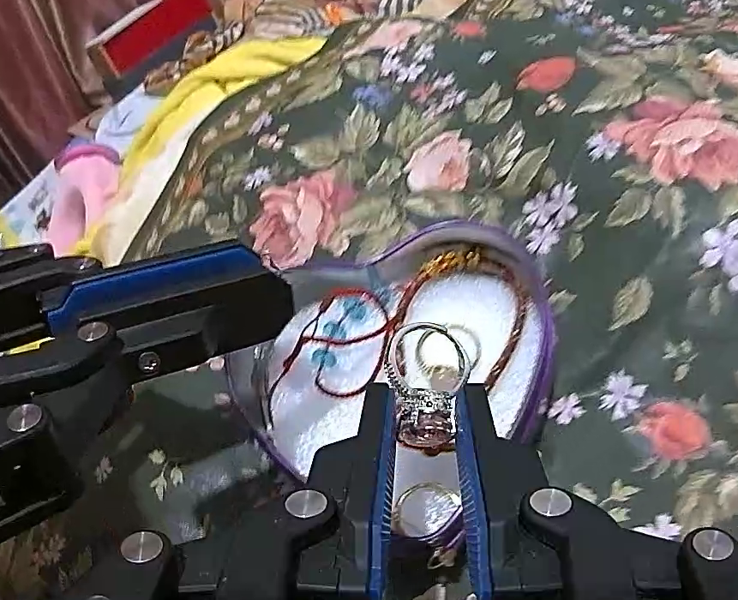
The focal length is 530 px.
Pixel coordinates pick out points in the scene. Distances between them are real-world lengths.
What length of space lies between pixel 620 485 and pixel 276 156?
0.720 feet

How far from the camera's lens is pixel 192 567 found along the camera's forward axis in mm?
70

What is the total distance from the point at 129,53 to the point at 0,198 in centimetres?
83.4

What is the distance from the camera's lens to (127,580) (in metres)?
0.062

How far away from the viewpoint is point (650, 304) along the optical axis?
157 mm

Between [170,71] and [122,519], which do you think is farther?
[170,71]

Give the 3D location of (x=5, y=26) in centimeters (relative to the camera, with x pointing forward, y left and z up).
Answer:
(115.0, 111.5, 78.7)

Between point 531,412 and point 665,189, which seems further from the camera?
point 665,189

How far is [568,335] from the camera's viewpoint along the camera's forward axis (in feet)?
0.553

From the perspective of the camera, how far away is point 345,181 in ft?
0.778

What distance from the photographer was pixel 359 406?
0.152 meters

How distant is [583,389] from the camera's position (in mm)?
160

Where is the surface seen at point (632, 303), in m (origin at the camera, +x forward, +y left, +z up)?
(0.159, -0.086, -0.002)

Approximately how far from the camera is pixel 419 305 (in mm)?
168

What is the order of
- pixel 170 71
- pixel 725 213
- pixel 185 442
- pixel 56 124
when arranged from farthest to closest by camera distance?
pixel 56 124 → pixel 170 71 → pixel 185 442 → pixel 725 213

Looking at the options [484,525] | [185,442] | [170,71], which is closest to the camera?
[484,525]

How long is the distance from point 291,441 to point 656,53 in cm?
23.3

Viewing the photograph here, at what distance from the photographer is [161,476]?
16.8cm

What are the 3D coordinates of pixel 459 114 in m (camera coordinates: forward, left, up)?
(0.239, -0.042, 0.088)

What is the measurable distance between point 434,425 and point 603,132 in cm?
13.4

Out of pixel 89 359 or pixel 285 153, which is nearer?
pixel 89 359

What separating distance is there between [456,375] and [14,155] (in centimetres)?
174.6

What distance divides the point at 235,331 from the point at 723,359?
144mm
